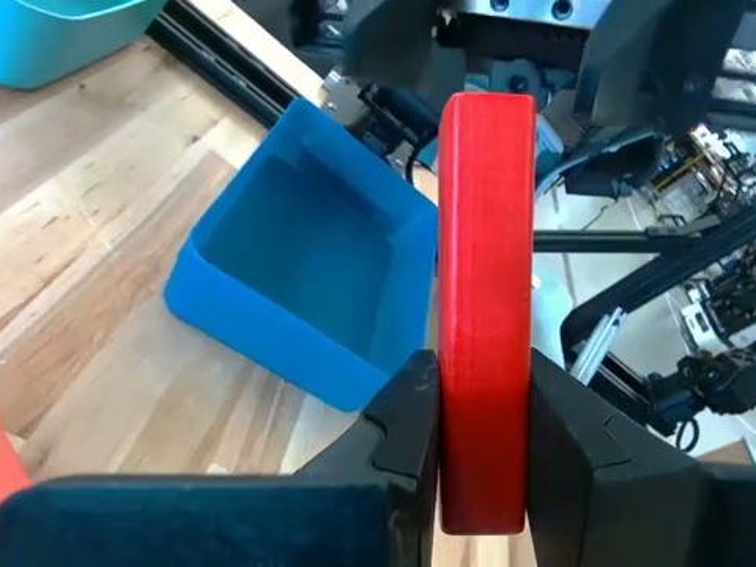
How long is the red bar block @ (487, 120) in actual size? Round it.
8 centimeters.
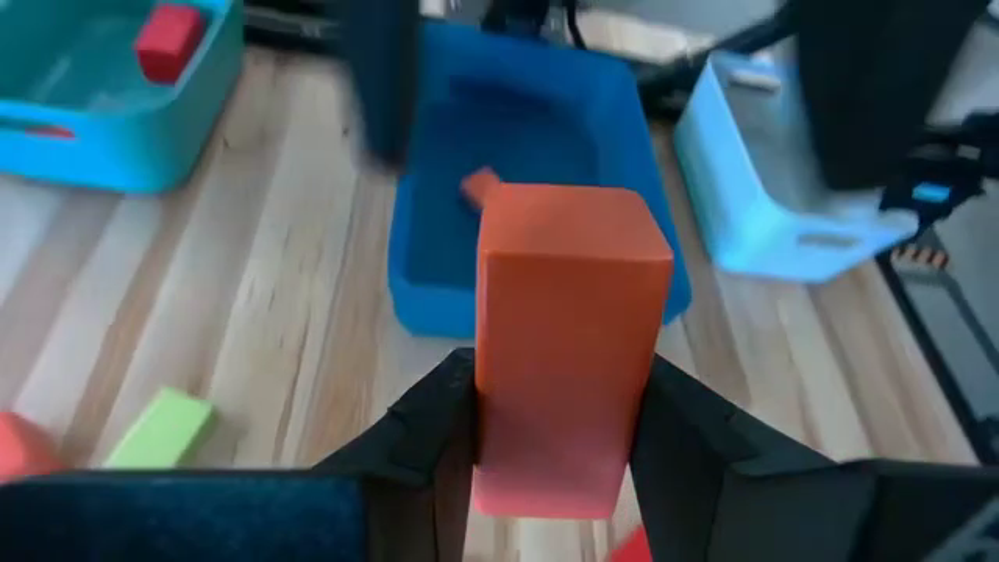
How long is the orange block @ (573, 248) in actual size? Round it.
7 centimeters.
